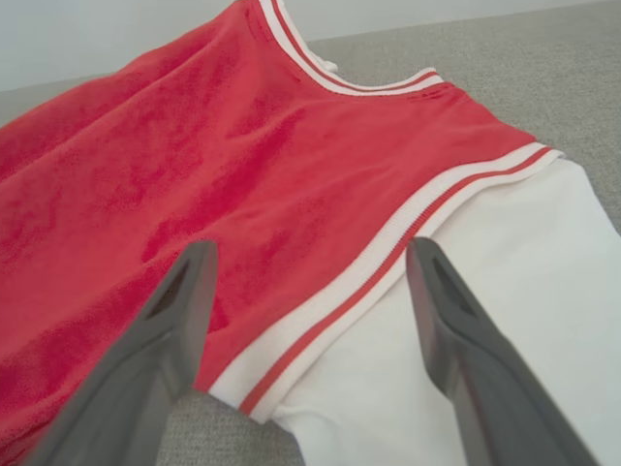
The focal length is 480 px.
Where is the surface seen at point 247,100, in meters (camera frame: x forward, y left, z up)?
(0.250, 0.032, 0.069)

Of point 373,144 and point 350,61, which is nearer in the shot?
point 373,144

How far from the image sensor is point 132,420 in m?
0.07

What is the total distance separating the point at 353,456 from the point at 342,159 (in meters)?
0.13

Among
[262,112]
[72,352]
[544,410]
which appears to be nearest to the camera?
[544,410]

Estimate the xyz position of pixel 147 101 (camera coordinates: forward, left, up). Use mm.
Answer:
(242, 81, 66)

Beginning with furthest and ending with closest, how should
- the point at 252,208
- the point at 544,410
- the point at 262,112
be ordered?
the point at 262,112
the point at 252,208
the point at 544,410

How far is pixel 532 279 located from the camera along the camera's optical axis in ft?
0.51

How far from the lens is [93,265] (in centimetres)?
19.6

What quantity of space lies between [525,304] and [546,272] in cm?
1.5

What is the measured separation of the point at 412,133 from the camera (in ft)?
0.72

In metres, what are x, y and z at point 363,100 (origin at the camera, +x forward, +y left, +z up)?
(0.251, -0.029, 0.070)

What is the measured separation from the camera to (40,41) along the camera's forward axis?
0.59 meters

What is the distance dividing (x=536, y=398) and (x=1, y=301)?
0.646ft

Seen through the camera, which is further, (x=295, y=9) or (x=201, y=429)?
(x=295, y=9)

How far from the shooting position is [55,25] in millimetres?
576

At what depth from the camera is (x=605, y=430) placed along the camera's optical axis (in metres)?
0.12

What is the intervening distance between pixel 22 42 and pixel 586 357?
2.252 feet

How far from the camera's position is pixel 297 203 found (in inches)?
7.57

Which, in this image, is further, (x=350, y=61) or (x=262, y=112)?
(x=350, y=61)

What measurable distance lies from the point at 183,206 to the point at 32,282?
0.07 m

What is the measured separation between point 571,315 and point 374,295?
0.06m

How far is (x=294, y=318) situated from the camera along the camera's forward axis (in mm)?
154
